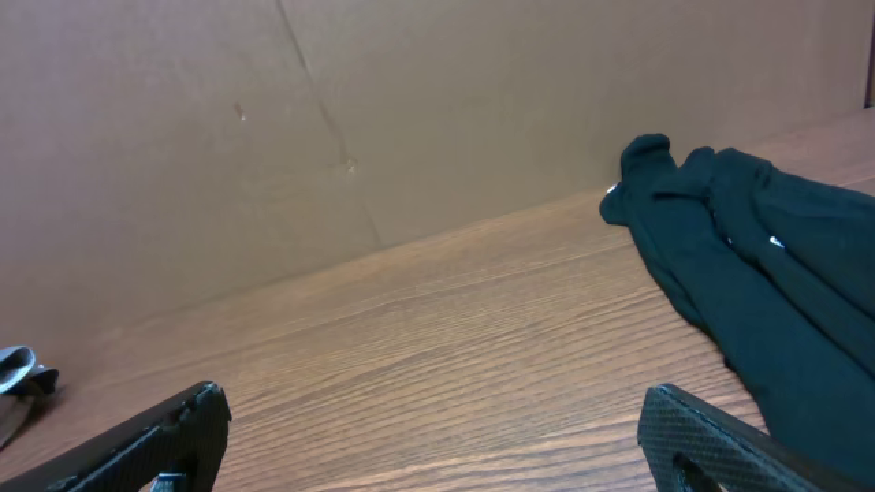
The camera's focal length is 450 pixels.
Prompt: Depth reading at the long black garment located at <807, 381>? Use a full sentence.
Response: The camera sees the long black garment located at <807, 381> at a depth of 252 mm.

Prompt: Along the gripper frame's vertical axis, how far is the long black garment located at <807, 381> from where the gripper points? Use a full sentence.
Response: The TCP, moving up or down in the gripper's own frame to center on the long black garment located at <807, 381>, needs to go 105 mm down.

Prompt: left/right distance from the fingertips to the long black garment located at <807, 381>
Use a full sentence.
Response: To be in line with the long black garment located at <807, 381>, the fingertips should slide 213 mm right.

